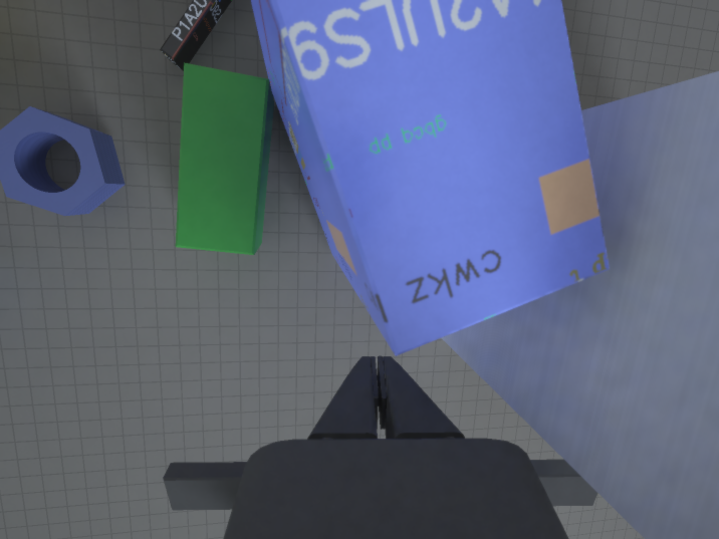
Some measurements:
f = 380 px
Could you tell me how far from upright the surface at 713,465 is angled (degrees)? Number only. 0
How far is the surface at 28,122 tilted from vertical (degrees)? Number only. 90
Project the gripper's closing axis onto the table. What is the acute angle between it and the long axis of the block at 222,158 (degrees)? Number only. 83
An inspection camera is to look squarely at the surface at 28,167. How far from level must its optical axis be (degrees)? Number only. 0
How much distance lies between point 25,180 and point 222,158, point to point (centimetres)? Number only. 8.6
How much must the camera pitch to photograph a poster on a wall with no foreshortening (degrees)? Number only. 75
